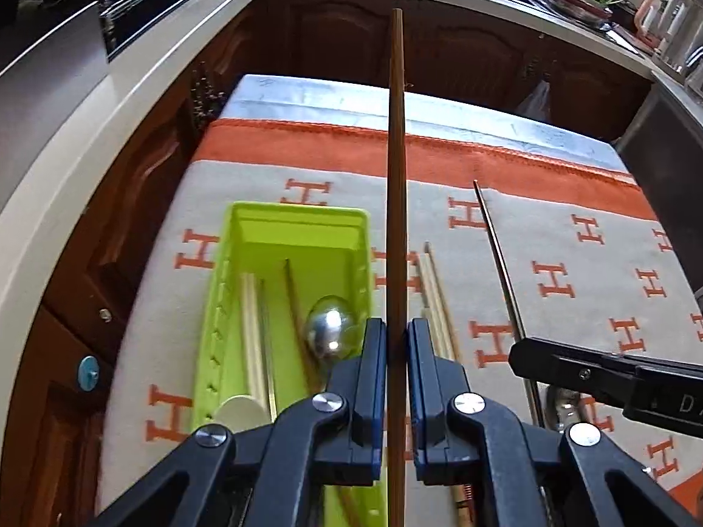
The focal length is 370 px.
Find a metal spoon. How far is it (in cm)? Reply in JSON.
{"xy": [328, 328], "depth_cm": 27.3}
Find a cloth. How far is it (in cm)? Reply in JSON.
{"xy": [598, 278], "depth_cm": 38.5}
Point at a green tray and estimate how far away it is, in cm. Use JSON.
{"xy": [324, 243], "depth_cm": 32.9}
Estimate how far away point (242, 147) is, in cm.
39.6
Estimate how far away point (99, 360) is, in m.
0.286
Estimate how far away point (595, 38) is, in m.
0.804
